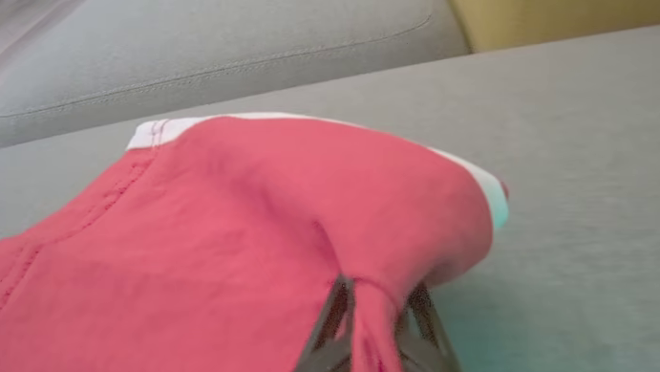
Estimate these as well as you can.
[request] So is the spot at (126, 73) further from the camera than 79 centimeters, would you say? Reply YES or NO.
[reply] NO
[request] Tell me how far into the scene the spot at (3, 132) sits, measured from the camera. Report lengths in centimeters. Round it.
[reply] 55 centimeters
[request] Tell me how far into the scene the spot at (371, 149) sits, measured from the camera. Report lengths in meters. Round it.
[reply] 0.12 meters
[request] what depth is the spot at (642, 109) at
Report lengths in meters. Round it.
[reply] 0.22 meters
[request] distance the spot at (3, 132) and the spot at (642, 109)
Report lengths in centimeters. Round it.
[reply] 61 centimeters
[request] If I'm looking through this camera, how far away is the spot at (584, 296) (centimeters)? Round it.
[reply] 15 centimeters
